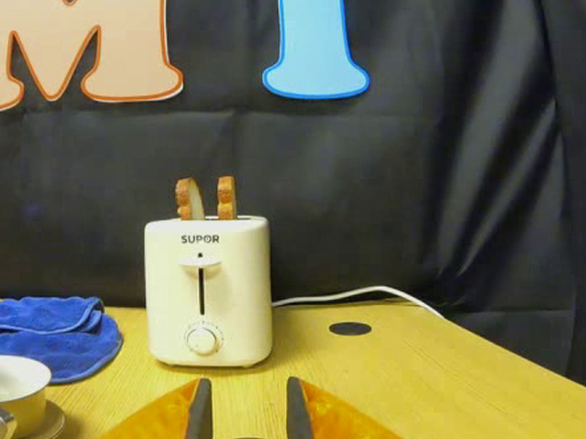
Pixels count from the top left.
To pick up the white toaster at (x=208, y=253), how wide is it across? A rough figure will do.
13 cm, roughly.
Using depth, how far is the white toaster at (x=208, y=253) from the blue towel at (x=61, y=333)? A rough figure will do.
About 23 cm apart.
